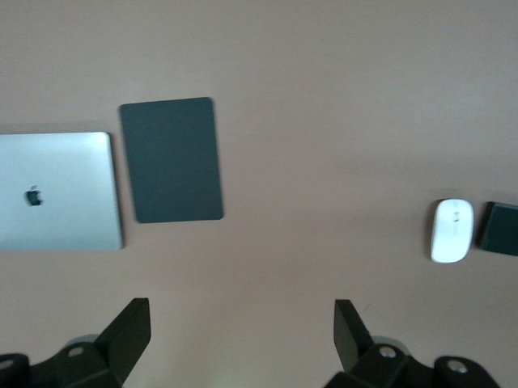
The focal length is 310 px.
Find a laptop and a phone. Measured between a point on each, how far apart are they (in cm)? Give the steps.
Laptop: pixel (56, 191), depth ≈ 55.1 cm
Phone: pixel (498, 228), depth ≈ 52.4 cm
Difference in the image plane ≈ 76.7 cm
Depth difference = 55.1 - 52.4 = 2.7 cm
Total distance = √(difference in the image plane² + depth difference²) = √(76.7² + 2.7²) = 76.7 cm
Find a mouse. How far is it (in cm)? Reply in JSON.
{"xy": [451, 229], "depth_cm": 51.6}
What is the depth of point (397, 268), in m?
0.558
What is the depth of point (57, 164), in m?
0.540
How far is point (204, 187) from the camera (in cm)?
54.3
